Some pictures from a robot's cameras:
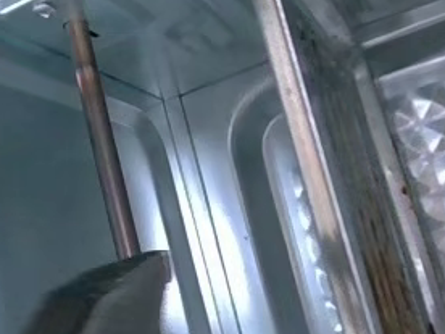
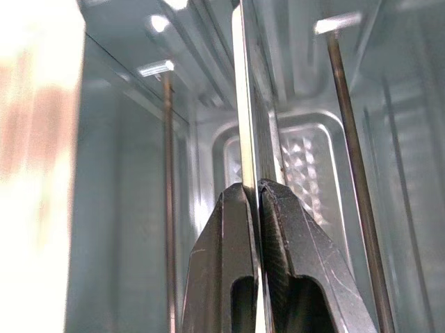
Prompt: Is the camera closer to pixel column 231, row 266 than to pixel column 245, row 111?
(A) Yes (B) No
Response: A

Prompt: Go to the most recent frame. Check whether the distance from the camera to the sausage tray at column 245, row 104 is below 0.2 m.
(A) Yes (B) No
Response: A

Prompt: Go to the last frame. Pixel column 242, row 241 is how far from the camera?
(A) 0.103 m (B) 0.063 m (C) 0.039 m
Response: B

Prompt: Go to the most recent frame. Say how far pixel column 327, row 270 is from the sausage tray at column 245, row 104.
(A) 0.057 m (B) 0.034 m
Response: A

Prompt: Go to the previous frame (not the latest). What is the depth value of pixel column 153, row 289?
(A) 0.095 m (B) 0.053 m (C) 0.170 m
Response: A

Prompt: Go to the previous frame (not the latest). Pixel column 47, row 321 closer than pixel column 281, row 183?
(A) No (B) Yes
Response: B

